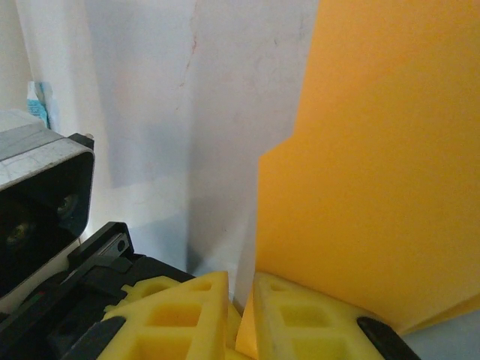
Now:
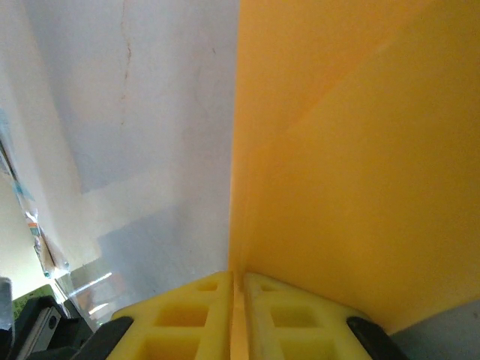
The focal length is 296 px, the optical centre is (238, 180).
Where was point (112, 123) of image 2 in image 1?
[166, 109]
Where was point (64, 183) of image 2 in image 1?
[107, 167]
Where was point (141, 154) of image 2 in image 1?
[191, 137]
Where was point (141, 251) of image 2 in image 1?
[175, 232]
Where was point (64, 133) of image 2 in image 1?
[117, 120]
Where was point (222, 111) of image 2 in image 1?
[276, 96]
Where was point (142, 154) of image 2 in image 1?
[191, 137]
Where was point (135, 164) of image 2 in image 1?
[183, 147]
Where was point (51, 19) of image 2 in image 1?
[124, 16]
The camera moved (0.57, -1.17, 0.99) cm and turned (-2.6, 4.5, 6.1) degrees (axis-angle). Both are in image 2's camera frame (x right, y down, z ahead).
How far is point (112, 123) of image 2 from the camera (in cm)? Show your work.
Same point in image 1: (166, 109)
Lens distortion: small
Corrected for the turn = (166, 109) rotated by (2.6, -4.5, -6.1) degrees = (132, 102)
Disparity in y = 102 - 123 = -21 px
Pixels from centre = 102 - 180 = -78 px
Depth = (focal length * move down - pixels from centre * move ahead) / disparity = (296 * (-1.17) - (-78) * 0.99) / (-21) = (-346.32 - (-77.22)) / (-21) = -269.1 / (-21) = 12.8 cm
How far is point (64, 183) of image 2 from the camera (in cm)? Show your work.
Same point in image 1: (107, 167)
Lens distortion: small
Corrected for the turn = (107, 167) rotated by (2.6, -4.5, -6.1) degrees = (76, 169)
Disparity in y = 169 - 183 = -14 px
Pixels from centre = 169 - 180 = -11 px
Depth = (focal length * move down - pixels from centre * move ahead) / disparity = (296 * (-1.17) - (-11) * 0.99) / (-14) = (-346.32 - (-10.89)) / (-14) = -335.43 / (-14) = 24.0 cm
